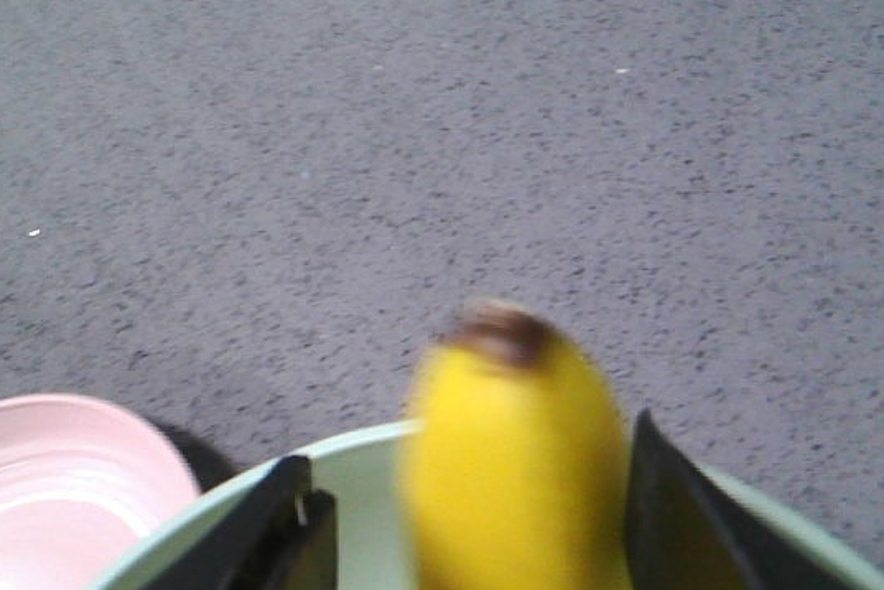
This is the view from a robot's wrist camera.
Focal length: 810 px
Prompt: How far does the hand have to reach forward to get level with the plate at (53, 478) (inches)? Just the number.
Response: 6

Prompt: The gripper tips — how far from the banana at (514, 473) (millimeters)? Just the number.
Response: 10

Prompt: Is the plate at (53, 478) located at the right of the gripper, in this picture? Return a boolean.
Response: False

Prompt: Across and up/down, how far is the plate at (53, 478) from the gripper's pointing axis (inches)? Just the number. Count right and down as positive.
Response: (-6, 4)

